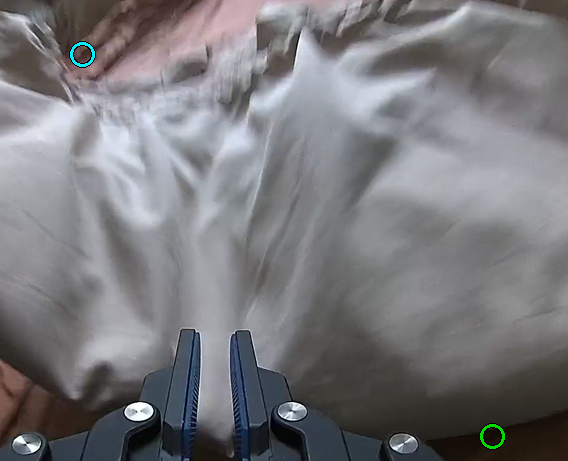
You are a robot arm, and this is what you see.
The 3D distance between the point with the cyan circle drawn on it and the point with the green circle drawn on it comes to 115.3 centimetres.
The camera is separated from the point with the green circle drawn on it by 11.8 centimetres.
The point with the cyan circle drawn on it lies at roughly 86.8 centimetres from the camera.
